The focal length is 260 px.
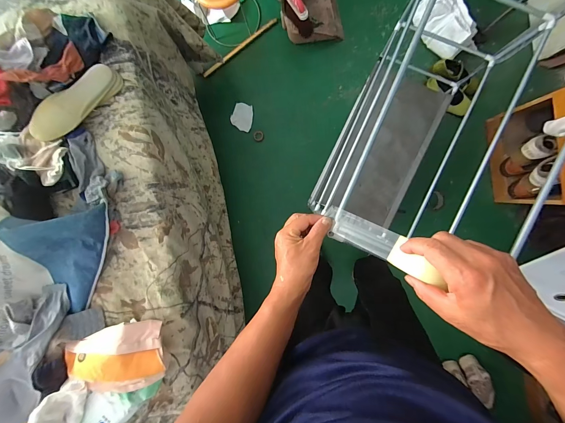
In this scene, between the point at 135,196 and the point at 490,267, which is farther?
the point at 135,196

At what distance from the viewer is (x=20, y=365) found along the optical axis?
0.65 m

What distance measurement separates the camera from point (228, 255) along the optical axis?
1212mm

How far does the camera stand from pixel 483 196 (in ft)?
4.26

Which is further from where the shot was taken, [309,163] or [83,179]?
[309,163]

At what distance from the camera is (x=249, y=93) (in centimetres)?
133.7

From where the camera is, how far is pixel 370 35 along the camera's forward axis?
1293mm

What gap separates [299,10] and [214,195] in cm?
84.8

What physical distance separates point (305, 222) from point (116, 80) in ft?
2.08

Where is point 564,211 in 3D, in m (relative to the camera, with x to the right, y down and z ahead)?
(1.303, -0.001, 1.197)

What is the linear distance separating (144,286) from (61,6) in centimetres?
75.4

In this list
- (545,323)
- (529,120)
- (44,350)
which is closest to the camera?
(545,323)

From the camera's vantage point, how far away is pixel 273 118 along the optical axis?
51.74 inches

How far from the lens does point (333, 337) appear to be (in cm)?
42.4

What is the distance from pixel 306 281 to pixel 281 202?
1016 mm

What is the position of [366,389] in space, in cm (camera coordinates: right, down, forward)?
(8.6, 18.1, 26.4)

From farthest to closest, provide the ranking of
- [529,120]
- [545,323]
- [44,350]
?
[529,120]
[44,350]
[545,323]

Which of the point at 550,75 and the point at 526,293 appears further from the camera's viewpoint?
the point at 550,75

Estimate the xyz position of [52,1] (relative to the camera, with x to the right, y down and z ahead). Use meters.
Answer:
(-0.584, -0.535, 0.659)

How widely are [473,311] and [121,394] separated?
0.75m

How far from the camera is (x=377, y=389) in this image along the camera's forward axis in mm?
261

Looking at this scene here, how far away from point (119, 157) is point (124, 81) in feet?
0.64

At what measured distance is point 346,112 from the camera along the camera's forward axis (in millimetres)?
1283
